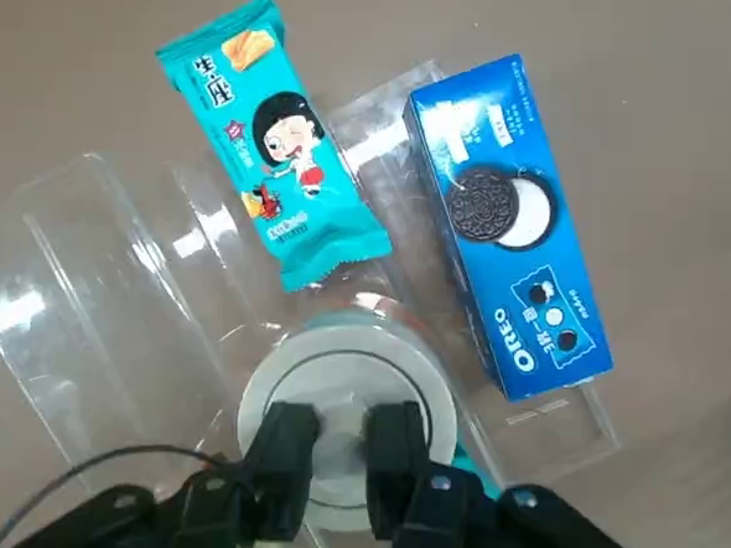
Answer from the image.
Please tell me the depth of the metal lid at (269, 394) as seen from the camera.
15.9 cm
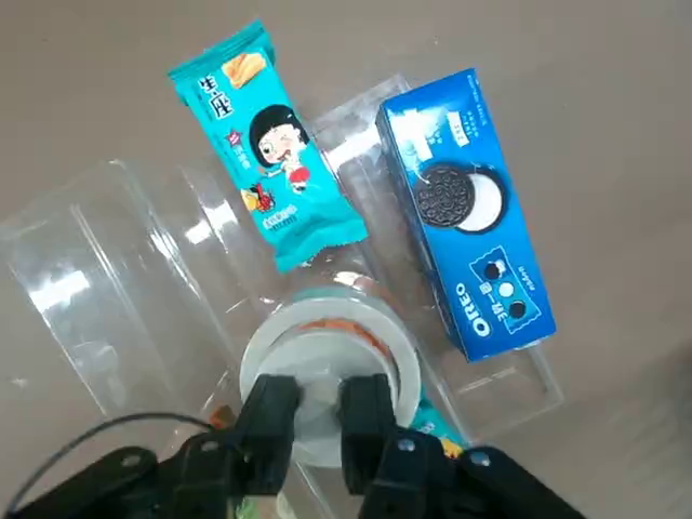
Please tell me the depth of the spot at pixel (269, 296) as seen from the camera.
35.1 cm
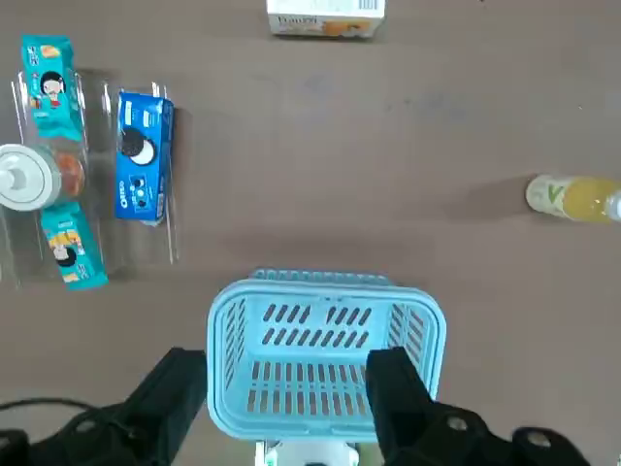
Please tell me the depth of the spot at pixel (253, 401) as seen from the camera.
60.8 cm
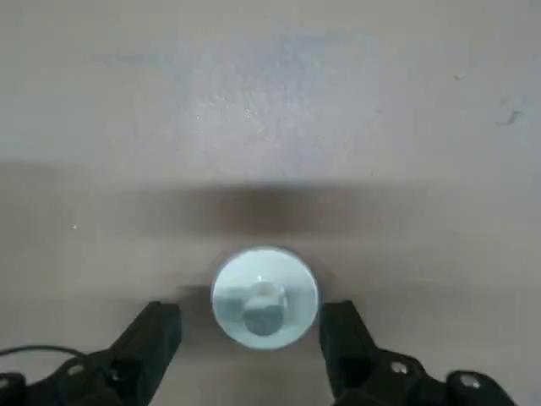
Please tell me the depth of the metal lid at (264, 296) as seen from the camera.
17.5 cm
